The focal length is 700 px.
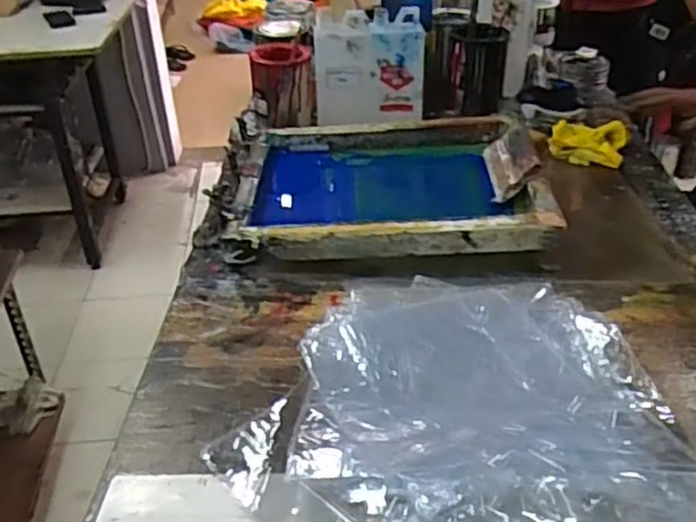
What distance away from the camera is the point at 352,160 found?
1.216 meters

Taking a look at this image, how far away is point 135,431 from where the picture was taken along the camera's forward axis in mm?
729

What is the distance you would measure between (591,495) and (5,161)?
265.7 cm

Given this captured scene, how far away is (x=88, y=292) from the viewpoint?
7.921 ft

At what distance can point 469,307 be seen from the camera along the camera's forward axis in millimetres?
815

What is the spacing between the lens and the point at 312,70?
1336 mm

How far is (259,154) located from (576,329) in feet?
2.066

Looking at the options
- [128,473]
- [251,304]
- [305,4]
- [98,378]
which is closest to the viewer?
[128,473]

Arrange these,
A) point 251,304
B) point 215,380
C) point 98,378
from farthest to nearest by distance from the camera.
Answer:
point 98,378, point 251,304, point 215,380

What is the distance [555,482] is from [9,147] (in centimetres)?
264.0

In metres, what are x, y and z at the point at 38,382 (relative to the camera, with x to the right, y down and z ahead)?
(-0.833, 0.328, 1.873)

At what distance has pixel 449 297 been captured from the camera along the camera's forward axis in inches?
32.88

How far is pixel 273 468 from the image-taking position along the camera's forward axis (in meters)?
0.651

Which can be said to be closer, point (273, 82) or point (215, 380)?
point (215, 380)

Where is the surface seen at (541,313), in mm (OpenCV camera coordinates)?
(223, 60, 802)

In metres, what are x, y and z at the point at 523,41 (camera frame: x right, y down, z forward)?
(0.358, -0.448, 1.421)

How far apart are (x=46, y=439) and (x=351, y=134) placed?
118.5cm

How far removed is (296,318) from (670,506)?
0.469 meters

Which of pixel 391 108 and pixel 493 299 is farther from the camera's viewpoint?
pixel 391 108

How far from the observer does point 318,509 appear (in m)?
0.602

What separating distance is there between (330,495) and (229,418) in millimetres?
184

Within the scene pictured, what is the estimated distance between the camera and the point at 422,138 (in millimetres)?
1252

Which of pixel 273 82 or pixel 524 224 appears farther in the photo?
pixel 273 82
